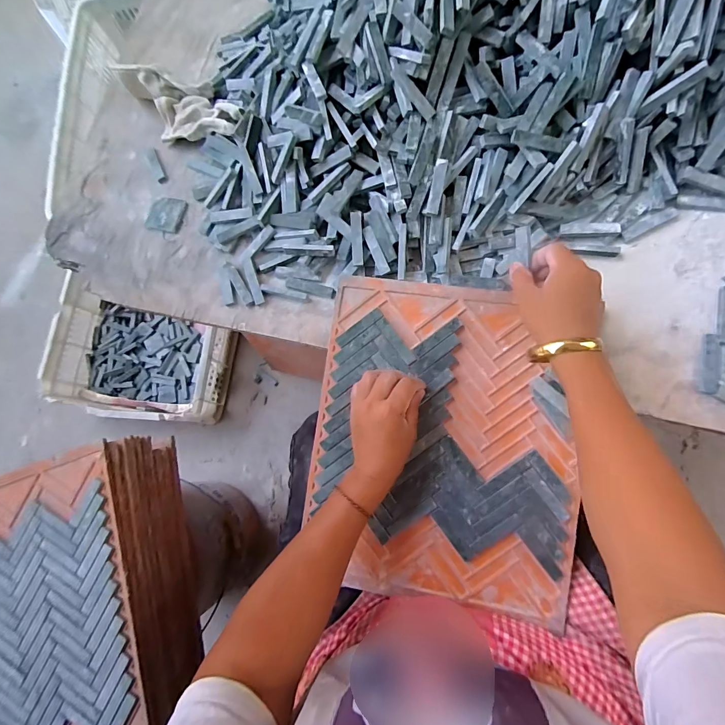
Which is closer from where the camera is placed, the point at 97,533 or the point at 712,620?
the point at 712,620

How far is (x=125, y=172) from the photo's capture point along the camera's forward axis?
53.9 centimetres

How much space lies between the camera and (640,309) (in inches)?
16.66

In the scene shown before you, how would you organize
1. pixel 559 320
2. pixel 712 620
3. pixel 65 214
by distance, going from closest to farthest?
pixel 712 620
pixel 559 320
pixel 65 214

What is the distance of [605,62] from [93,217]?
0.625 m

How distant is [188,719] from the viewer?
254 millimetres

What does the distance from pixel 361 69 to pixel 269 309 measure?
290 mm

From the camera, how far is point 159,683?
41.7 centimetres

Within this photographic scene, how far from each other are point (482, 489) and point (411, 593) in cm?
14.0

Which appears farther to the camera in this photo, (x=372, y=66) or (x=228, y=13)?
(x=228, y=13)

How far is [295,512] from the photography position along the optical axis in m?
0.475

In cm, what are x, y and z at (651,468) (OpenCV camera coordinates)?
(21.9, 8.1, 29.1)

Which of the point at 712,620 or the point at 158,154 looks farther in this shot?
the point at 158,154

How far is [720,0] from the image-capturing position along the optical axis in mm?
355

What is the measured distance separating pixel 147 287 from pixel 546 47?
0.532m

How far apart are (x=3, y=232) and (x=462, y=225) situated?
3.566 ft

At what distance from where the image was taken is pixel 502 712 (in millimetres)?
237

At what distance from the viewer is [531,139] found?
1.374 feet

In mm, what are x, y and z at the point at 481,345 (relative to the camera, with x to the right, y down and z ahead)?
(136, -19, 441)

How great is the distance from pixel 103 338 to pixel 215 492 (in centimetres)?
42.2

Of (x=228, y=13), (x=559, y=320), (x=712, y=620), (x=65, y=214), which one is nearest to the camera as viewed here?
(x=712, y=620)

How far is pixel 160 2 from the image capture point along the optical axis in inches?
23.67

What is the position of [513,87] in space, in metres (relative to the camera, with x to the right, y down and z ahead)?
(0.167, -0.303, 0.435)
